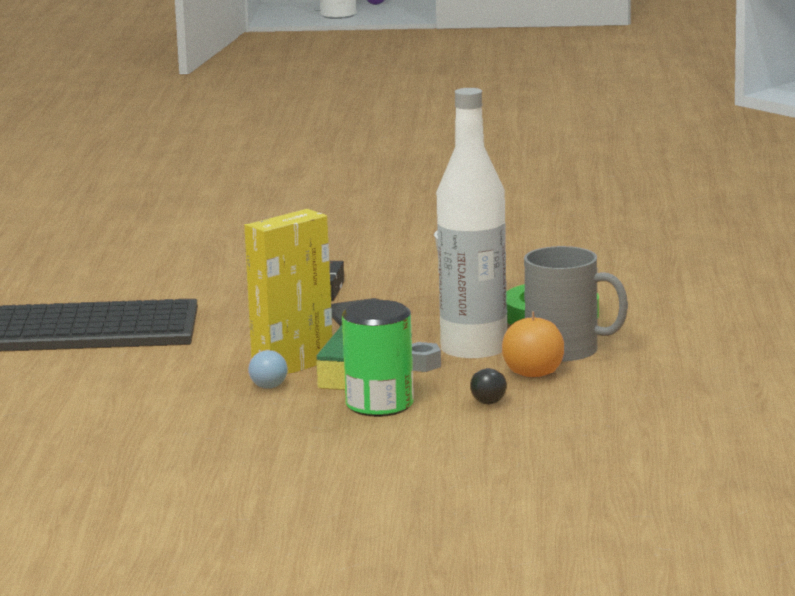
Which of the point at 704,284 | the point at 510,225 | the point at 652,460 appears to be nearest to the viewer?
the point at 652,460

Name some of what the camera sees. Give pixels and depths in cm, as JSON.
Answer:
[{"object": "ball", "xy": [488, 385], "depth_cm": 257.7}, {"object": "keyboard", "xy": [97, 324], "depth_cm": 283.8}]

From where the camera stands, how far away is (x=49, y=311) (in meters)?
2.888

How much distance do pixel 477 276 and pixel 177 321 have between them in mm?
376

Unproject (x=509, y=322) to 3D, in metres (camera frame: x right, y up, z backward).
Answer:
(0.132, -0.029, -2.844)

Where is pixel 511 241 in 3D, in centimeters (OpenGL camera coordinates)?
(14.9, 7.3, -314.9)

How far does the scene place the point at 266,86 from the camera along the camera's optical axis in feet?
13.117

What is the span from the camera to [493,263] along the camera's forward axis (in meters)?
2.712

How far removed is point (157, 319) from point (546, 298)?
1.555ft

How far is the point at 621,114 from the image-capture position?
3.754m

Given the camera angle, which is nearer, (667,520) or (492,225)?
(667,520)

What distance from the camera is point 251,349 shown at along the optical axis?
8.891 ft

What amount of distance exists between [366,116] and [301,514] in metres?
1.534

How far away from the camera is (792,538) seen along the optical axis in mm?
2251

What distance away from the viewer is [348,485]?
2.403 metres

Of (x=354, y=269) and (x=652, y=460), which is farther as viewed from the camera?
(x=354, y=269)

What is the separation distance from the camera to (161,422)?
258.0 centimetres

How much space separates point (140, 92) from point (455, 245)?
1.402 meters
